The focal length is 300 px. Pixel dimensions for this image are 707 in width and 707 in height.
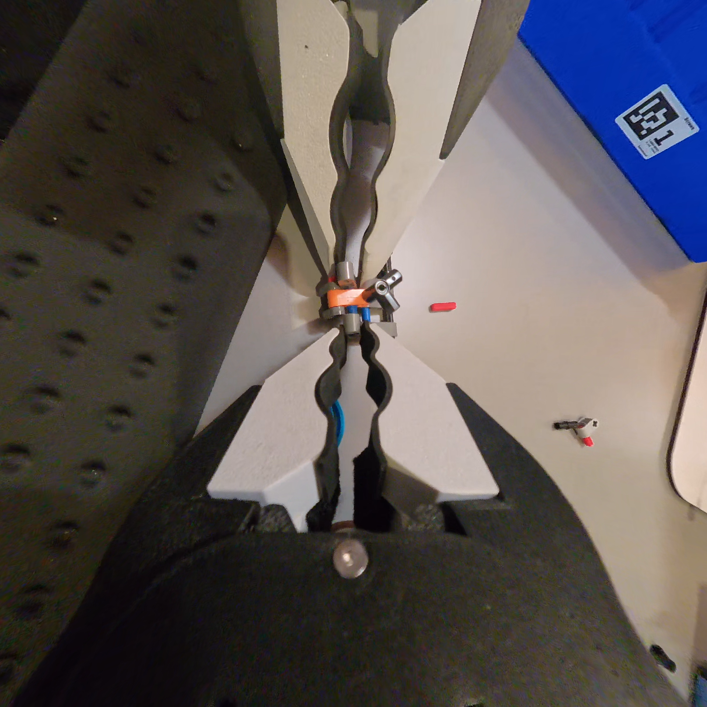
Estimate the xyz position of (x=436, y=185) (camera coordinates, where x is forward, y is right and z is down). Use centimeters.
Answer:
(18.9, 5.3, -10.7)

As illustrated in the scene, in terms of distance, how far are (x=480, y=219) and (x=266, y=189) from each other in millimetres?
138

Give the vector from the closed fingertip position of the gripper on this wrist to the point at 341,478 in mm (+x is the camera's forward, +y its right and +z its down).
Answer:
(7, -7, 82)

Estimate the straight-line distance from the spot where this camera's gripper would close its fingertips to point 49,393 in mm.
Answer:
124

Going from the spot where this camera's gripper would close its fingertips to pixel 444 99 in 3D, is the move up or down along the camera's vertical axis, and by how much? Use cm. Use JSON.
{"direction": "up", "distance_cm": 7.2}

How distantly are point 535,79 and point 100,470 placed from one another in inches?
13.94

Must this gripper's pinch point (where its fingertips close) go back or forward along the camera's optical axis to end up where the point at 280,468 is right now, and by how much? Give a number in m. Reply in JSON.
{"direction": "back", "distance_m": 0.085}

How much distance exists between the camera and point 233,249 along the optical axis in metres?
0.133

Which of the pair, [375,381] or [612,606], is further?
[375,381]

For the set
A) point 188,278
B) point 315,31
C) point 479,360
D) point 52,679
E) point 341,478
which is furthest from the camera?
point 479,360

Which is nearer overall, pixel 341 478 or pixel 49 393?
pixel 49 393

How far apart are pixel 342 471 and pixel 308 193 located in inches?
5.35

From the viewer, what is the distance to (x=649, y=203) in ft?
0.809

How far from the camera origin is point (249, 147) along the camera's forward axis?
0.137 meters

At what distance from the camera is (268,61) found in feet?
0.339

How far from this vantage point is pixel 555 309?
0.697ft

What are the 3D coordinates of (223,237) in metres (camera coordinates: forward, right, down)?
(0.131, -0.058, -0.051)

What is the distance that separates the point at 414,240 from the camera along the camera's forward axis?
0.182 meters

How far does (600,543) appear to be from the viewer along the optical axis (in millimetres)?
210

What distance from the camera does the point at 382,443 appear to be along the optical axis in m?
0.074

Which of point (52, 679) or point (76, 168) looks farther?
point (76, 168)

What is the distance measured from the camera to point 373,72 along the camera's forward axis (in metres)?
0.167

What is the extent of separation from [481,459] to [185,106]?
6.97 inches

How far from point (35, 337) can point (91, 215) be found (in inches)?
1.99

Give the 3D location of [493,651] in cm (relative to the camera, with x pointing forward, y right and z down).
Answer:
(4.0, 1.9, 4.0)

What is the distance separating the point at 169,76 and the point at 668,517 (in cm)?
42.2

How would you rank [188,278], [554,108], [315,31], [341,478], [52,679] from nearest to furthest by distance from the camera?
[52,679] → [315,31] → [188,278] → [341,478] → [554,108]
